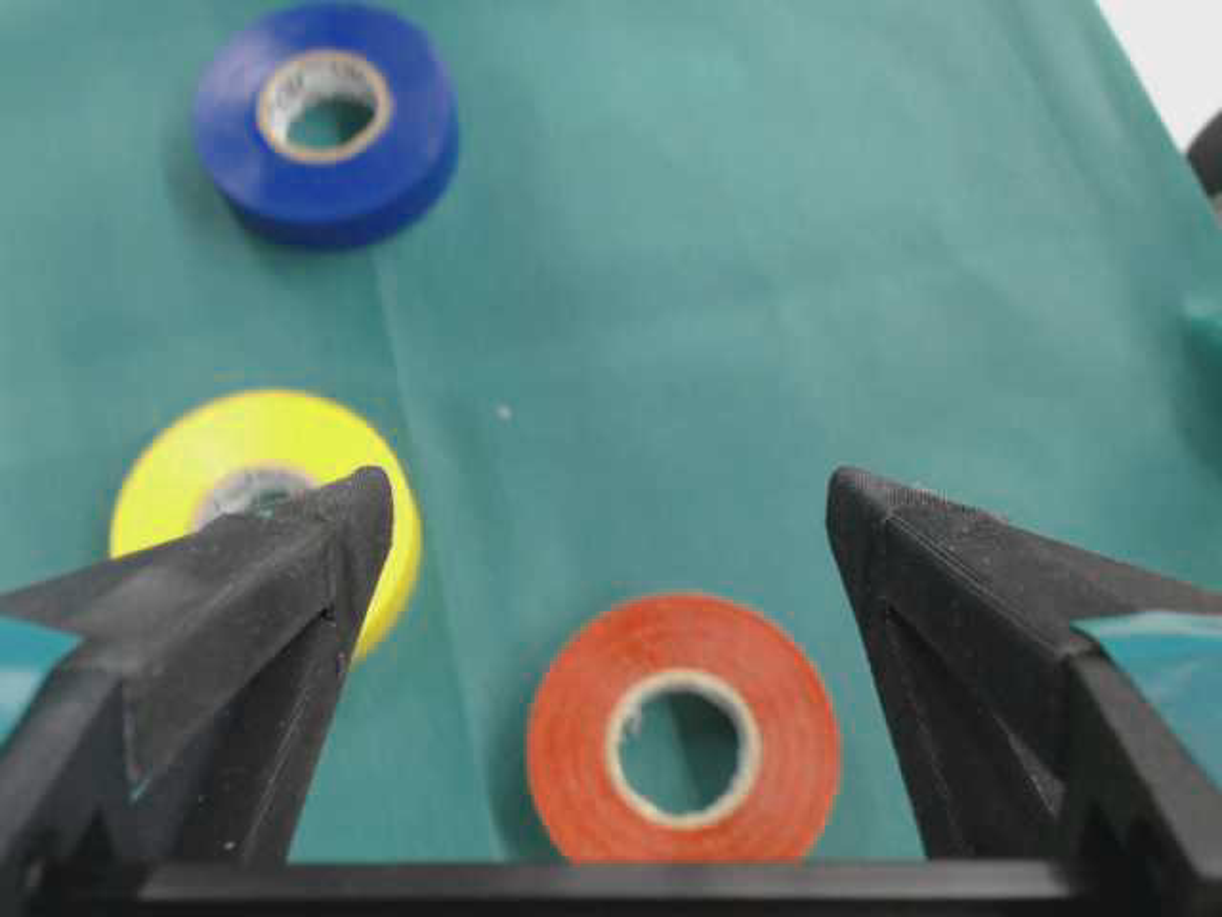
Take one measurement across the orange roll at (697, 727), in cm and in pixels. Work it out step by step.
Real size ≈ 7.5 cm
Opposite edges: (527, 727), (837, 727)
Size in pixels = 837 − 527 = 310 px
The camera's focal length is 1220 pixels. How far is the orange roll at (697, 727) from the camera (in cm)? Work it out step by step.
Depth = focal length × real size / size in pixels = 1220 × 7.5 / 310 = 29.5 cm
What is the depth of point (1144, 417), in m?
0.34
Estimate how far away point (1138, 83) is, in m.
0.37
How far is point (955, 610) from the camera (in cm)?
12.0
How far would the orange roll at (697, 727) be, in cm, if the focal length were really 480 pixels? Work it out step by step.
Depth = focal length × real size / size in pixels = 480 × 7.5 / 310 = 11.6 cm
